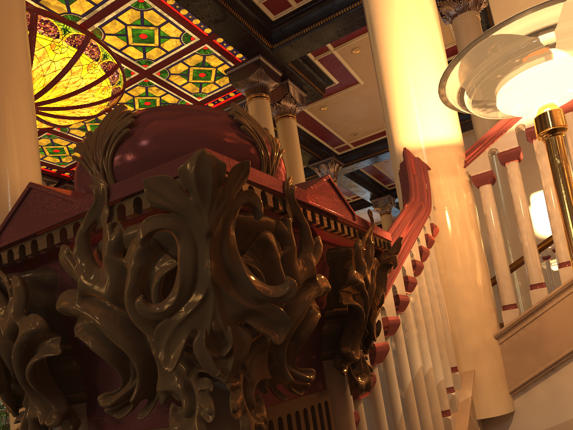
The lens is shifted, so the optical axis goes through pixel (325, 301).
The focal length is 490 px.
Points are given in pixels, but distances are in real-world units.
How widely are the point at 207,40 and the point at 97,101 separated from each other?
6.69 feet

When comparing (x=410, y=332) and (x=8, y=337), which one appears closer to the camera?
(x=8, y=337)

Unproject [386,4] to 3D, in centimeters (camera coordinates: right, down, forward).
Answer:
(28, -141, 232)

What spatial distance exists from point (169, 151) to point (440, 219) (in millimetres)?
1755

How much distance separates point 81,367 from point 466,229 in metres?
1.89

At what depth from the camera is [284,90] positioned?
808 cm

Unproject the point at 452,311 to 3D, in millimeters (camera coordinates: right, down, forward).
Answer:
(560, 41, 2132)

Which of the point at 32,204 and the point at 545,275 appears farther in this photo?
the point at 545,275

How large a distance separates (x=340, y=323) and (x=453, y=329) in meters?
1.51

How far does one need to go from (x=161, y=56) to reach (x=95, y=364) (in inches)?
322

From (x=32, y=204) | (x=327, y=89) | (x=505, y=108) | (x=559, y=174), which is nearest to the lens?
(x=32, y=204)

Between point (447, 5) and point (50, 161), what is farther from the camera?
point (50, 161)

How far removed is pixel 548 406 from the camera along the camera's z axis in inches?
82.2

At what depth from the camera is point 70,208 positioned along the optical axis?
47 centimetres

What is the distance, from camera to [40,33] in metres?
6.26

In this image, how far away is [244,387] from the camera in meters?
0.48

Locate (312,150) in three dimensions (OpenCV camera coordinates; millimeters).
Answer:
(-333, -3481, 11234)

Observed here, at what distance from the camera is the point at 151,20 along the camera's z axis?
6672mm

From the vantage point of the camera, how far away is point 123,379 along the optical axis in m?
0.49

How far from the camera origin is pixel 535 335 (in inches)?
82.2

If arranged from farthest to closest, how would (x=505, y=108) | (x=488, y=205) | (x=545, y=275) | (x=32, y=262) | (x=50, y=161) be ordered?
(x=545, y=275) > (x=50, y=161) > (x=488, y=205) > (x=505, y=108) > (x=32, y=262)

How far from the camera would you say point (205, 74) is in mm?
8061

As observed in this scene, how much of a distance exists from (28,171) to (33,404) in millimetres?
3939
